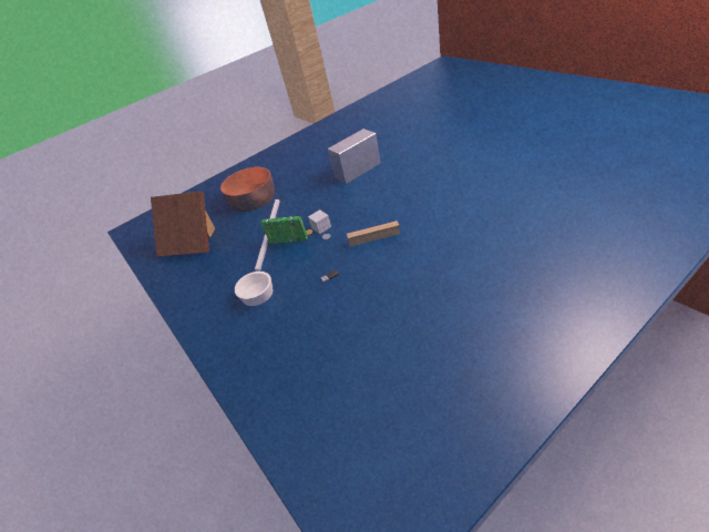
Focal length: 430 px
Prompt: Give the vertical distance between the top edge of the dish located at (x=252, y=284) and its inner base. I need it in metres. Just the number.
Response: 0.023

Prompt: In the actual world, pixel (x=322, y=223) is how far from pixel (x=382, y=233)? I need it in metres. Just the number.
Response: 0.145

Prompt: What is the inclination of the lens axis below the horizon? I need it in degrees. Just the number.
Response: 42

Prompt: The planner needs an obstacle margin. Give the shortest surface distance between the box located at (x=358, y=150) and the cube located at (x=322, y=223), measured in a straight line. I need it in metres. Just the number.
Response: 0.156

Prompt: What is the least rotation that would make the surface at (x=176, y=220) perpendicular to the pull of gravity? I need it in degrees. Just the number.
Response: 51

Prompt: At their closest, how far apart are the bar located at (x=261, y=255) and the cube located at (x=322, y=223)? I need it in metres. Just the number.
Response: 0.101

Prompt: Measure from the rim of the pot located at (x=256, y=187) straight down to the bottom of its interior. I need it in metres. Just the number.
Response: 0.048

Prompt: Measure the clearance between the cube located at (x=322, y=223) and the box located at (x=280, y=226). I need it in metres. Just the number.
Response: 0.025

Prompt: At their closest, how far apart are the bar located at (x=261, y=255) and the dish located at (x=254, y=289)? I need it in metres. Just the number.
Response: 0.034

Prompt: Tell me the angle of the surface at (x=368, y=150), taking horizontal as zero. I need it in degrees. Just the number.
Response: 90

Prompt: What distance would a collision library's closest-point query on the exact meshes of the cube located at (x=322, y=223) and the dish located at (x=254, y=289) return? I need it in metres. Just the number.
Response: 0.168

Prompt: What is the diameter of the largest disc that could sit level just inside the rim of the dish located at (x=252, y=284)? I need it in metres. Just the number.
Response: 0.066

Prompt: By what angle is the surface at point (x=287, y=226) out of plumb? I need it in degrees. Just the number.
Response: 1

